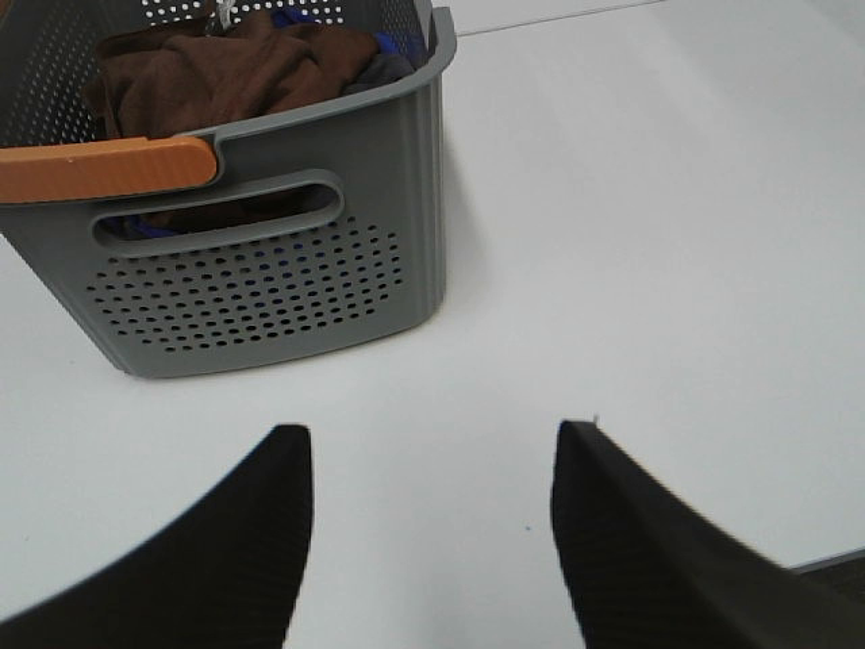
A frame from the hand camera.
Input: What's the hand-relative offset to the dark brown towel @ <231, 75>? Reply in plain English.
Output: 4.6 inches left, 2.1 inches up and 13.3 inches forward in the hand's frame.
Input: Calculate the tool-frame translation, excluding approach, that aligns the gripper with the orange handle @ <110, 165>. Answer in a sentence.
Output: Move 5.3 inches left and 0.9 inches up to align with the orange handle @ <110, 165>.
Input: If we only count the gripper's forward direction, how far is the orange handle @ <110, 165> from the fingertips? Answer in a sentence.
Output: It's 7.5 inches.
